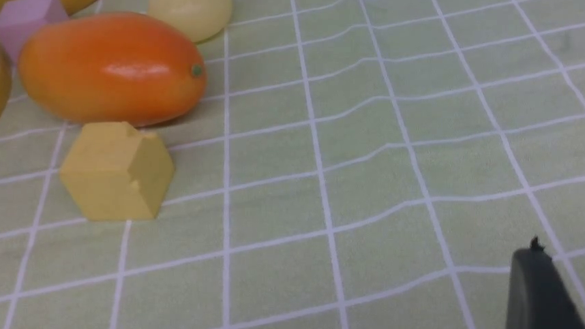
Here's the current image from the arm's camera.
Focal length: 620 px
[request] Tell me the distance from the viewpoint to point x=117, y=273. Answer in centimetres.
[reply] It's about 29.9 cm away.
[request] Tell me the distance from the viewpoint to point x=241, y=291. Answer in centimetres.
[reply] It's 27.6 cm away.
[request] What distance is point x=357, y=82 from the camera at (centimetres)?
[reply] 36.2 cm or so.
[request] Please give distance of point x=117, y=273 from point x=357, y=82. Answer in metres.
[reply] Somewhere around 0.167 m.
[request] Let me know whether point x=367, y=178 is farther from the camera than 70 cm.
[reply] no
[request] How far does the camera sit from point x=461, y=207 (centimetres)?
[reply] 28.1 cm from the camera.
